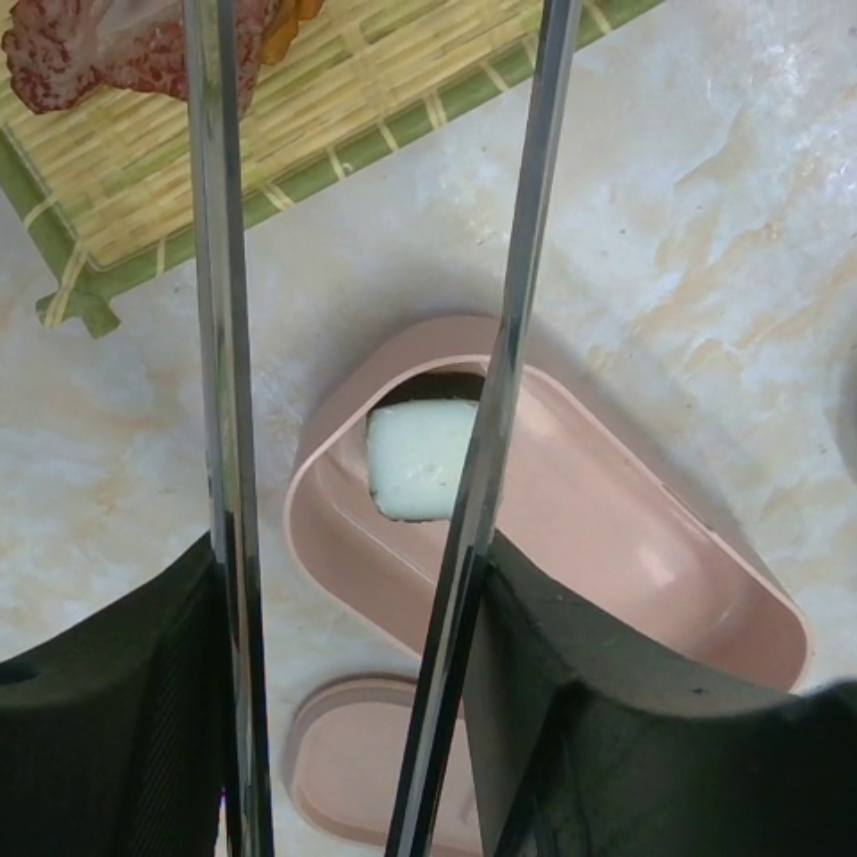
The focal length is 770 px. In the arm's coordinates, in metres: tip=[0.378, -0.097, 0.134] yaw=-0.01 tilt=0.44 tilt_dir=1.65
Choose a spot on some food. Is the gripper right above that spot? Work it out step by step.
Food: at (81, 45)
Where the gripper would land: (366, 370)
Gap right in the image ≈ -0.073 m
Gap up in the image ≈ 0.087 m
Image right, in the arm's axes = (cos(yaw), sin(yaw)) = (cos(-0.01), sin(-0.01)) = (1.000, -0.010)
Image up, in the arm's axes = (-sin(yaw), cos(yaw)) = (0.010, 1.000)
Move = gap right * image right + gap up * image up = -0.073 * (1.000, -0.010) + 0.087 * (0.010, 1.000) = (-0.072, 0.088) m
Goal = tip + move = (0.378, -0.097) + (-0.072, 0.088) = (0.306, -0.009) m
Distance to move = sqrt((-0.072)^2 + 0.088^2) = 0.114 m
Lined up (within 0.02 m)? 0.114 >= 0.02, so no
